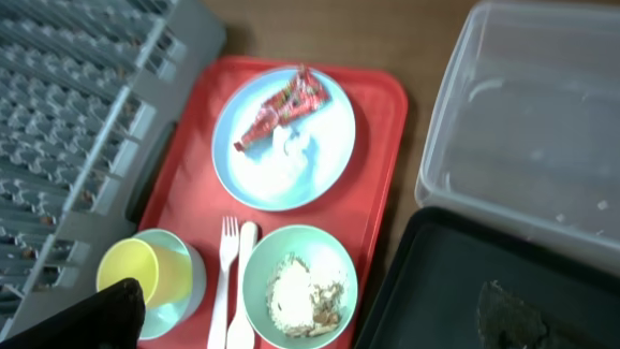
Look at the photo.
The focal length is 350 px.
Let me check the distance from point 227,322 to point 111,144. [meters] Roughly is fine.
Around 0.26 meters.

what's the real distance point 324,315 to point 472,223
[meters] Roughly is fine.
Around 0.17 meters.

Checking: how far is point 227,322 from my camera right now? [meters] Roughly is fine.
Around 0.40 meters.

